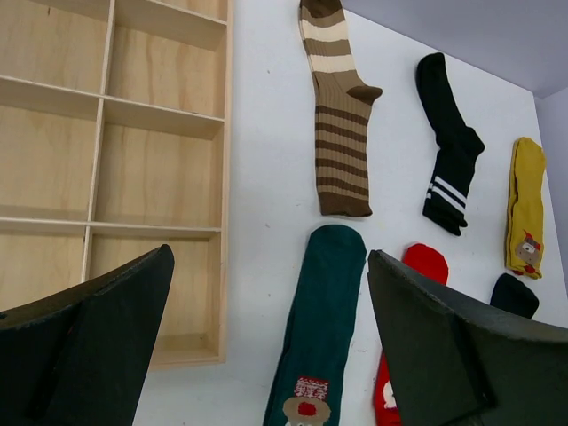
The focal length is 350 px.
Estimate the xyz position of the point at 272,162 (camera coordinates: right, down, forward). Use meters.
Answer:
(-0.011, -0.061, 0.408)

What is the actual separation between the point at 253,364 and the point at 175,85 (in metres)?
0.303

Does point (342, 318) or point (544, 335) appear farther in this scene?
point (342, 318)

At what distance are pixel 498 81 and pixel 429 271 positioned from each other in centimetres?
44.2

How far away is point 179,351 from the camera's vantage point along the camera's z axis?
0.313 meters

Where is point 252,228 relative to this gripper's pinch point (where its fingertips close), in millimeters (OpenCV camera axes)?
(-27, -3, 232)

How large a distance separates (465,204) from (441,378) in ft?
1.715

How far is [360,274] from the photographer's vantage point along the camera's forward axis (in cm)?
42.5

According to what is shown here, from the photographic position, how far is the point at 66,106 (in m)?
0.302

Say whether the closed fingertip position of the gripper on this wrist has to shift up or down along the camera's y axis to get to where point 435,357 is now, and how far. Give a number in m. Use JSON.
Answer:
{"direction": "down", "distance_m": 0.017}

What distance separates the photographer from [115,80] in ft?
1.124

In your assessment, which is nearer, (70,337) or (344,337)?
(70,337)

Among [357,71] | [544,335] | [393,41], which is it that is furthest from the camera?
[393,41]

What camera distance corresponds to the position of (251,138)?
0.402 meters

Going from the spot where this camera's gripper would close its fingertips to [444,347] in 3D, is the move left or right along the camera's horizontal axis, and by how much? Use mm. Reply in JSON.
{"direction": "right", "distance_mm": 43}

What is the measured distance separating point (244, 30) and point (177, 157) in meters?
0.192

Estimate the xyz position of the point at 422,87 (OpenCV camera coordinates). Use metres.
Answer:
(0.220, -0.202, 0.545)

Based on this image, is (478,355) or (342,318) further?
(342,318)

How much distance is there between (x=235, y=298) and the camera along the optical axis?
0.358 metres

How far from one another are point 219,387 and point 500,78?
73.5 cm

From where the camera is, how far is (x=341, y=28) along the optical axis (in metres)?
0.490

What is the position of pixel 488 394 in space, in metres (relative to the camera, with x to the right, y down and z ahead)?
(0.038, 0.033, 0.063)

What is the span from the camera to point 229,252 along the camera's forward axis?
36.5 centimetres

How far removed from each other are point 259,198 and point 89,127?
0.182 meters

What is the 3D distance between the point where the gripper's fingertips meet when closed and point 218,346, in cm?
18.6

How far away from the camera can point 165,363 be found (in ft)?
0.917

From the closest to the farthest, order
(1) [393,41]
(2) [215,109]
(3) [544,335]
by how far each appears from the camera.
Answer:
(3) [544,335], (2) [215,109], (1) [393,41]
